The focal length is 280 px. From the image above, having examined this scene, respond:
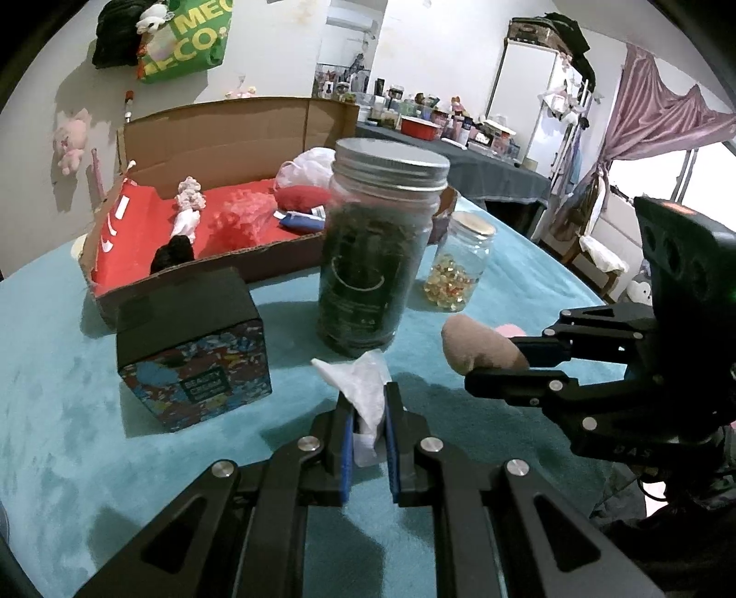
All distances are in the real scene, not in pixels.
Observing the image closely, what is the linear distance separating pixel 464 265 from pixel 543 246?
8.845ft

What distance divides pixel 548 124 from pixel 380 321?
2.051 metres

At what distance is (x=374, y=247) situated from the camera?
12.9 centimetres

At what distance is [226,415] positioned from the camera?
0.447 feet

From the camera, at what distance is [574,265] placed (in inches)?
83.01

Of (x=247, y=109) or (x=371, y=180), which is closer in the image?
(x=371, y=180)

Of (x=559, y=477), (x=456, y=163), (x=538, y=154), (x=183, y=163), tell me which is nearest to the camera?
(x=559, y=477)

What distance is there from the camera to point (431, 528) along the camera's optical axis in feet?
0.365

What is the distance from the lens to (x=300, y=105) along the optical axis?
326mm

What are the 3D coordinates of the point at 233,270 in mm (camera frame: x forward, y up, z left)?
(124, 24, 65)

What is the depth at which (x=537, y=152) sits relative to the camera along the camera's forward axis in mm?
1388

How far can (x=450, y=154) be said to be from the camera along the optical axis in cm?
80.4

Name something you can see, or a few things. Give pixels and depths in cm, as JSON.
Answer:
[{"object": "tall jar", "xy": [373, 258], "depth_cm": 13.3}, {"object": "cardboard box", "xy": [221, 138], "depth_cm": 29.8}, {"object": "white tissue", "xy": [364, 391], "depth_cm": 11.5}]

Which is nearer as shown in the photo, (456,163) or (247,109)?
(247,109)

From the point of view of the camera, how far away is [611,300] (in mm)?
1811

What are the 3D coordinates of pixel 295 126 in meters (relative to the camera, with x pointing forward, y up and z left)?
(0.348, 0.296, 0.112)

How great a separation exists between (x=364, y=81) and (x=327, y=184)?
3.988ft

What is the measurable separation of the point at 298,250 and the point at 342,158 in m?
0.111
